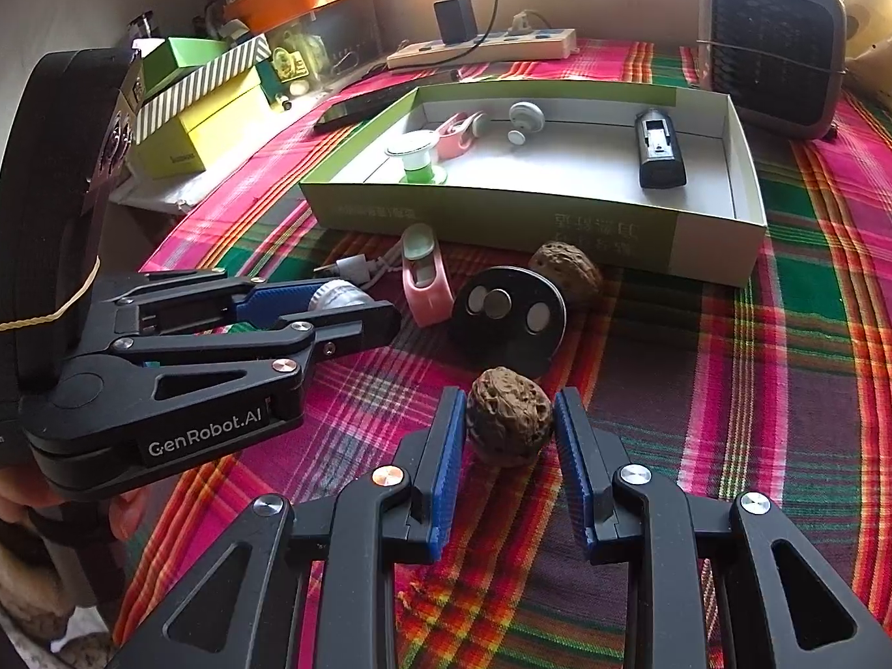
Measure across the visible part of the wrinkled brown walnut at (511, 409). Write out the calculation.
True size ≈ 2.8 cm
Edge pixels: (486, 461), (527, 378)
Size in the image = √((527 − 486)² + (461 − 378)²) = 93 px
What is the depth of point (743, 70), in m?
0.223
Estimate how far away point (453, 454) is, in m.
0.092
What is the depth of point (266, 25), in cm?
45.0
